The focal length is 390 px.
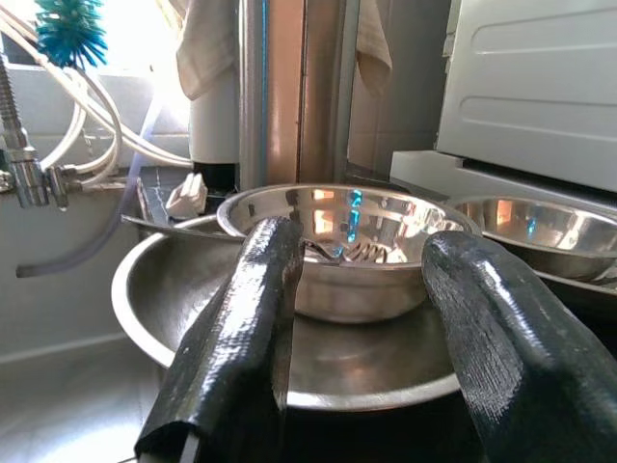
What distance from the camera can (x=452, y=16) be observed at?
532mm

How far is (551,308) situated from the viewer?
0.062 metres

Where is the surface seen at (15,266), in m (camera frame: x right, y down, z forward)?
(-0.361, 0.049, 0.474)

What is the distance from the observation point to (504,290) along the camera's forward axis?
0.218ft

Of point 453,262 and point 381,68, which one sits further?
point 381,68

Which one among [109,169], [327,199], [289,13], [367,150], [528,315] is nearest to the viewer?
[528,315]

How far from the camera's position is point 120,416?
44.3cm

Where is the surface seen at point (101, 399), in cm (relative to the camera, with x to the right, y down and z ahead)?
(-25.0, 20.9, 46.4)

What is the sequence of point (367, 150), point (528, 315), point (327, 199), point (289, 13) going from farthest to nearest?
point (367, 150)
point (289, 13)
point (327, 199)
point (528, 315)

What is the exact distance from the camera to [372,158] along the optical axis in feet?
2.377

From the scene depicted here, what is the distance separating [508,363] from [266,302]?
0.040 metres

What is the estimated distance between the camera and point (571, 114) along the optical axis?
400 millimetres

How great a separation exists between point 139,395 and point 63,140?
1.071ft

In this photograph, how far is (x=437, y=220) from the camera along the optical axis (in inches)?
9.26

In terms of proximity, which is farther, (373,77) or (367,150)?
(367,150)

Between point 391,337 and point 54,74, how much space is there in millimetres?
432

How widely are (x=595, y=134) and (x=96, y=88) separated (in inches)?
19.77

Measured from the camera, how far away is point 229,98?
43.0cm

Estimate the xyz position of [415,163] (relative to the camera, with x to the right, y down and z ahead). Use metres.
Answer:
(0.169, -0.100, 0.607)

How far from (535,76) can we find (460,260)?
1.484 ft

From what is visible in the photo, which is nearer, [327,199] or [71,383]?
[327,199]

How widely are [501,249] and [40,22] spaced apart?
1.383 feet

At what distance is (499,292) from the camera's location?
66 millimetres
